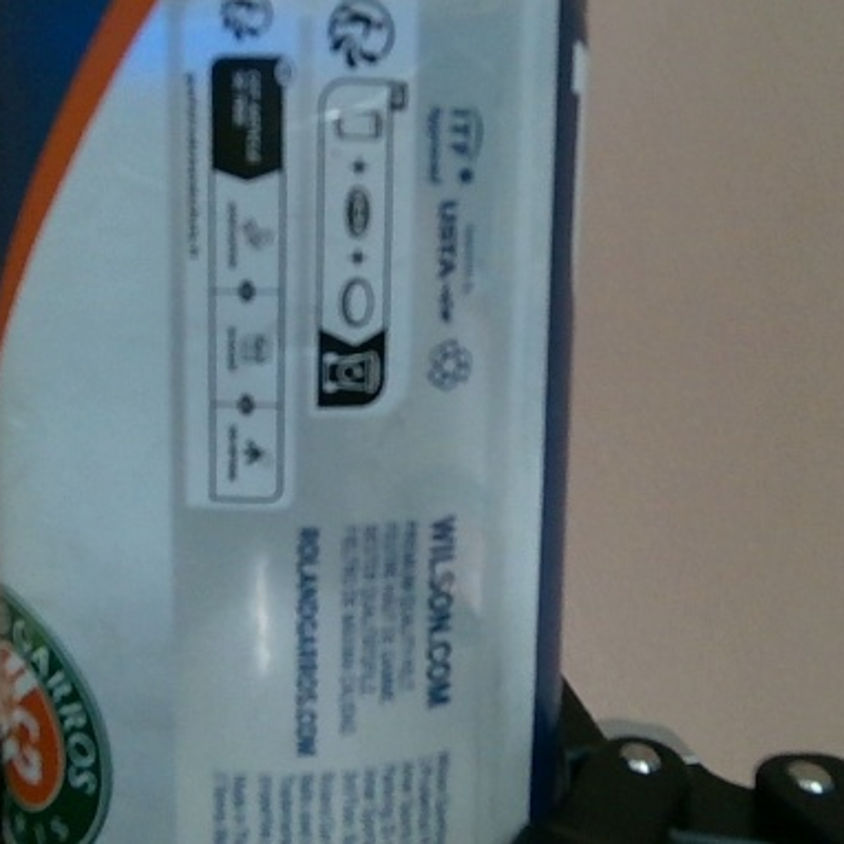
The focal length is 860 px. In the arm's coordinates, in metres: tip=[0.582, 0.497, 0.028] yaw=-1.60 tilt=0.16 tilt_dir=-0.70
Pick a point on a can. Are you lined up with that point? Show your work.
Can: at (299, 376)
Spot straight below the gripper: (305, 617)
Gap right in the picture ≈ -0.005 m
Gap up in the picture ≈ 0.057 m
Picture right, in the arm's axes = (cos(yaw), sin(yaw)) = (cos(-1.60), sin(-1.60)) = (-0.029, -1.000)
Picture up, in the arm's axes = (-sin(yaw), cos(yaw)) = (1.000, -0.029)
Move = gap right * picture right + gap up * picture up = -0.005 * (-0.029, -1.000) + 0.057 * (1.000, -0.029) = (0.057, 0.003) m
Target = tip + move = (0.582, 0.497) + (0.057, 0.003) = (0.639, 0.500) m
Length of the move = sqrt(0.057^2 + 0.003^2) = 0.057 m
Lined up (within 0.02 m)? 0.057 >= 0.02, so no
